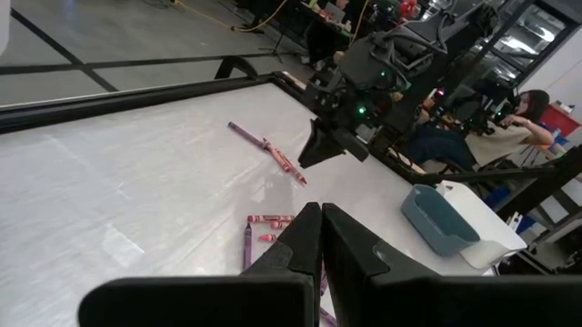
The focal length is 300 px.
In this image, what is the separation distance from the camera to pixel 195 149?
1.481 feet

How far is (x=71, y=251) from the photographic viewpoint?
25.1 centimetres

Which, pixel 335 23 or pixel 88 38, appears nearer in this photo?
pixel 88 38

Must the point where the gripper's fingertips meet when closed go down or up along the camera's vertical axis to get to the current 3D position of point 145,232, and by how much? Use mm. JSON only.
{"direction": "down", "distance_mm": 50}

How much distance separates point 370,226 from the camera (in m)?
0.542

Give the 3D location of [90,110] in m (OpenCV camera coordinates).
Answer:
(-0.266, -0.072, 0.383)

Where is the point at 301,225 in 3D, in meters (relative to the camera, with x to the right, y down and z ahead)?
(0.002, 0.017, 0.085)

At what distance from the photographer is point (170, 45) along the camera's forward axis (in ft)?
8.225

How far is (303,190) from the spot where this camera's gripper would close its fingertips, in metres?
0.411

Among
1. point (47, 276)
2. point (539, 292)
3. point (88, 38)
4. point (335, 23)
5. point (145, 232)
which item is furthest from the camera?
point (335, 23)

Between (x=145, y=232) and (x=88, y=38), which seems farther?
(x=88, y=38)

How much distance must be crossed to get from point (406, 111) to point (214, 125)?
0.463m

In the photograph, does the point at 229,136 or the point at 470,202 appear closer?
the point at 229,136

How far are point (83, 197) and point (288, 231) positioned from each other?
29.9cm

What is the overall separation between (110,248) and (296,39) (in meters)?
3.574

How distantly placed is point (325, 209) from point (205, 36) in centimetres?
351.3

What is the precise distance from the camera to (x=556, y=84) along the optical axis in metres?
2.624

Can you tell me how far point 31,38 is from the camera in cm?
162.7

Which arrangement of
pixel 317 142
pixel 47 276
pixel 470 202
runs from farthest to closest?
pixel 470 202 > pixel 317 142 > pixel 47 276

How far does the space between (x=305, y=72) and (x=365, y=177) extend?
310.2cm

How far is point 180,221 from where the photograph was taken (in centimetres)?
33.3

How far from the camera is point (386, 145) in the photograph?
804 millimetres

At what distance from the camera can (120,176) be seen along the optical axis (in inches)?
13.29

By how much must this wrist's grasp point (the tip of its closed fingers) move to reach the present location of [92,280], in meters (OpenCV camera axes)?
(-0.176, 0.076, 0.132)

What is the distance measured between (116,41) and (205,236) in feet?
7.574

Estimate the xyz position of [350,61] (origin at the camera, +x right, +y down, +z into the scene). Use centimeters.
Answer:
(8.4, -15.1, 42.8)

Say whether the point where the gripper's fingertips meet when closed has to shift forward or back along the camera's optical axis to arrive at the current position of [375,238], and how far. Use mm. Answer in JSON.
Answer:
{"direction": "back", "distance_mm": 33}
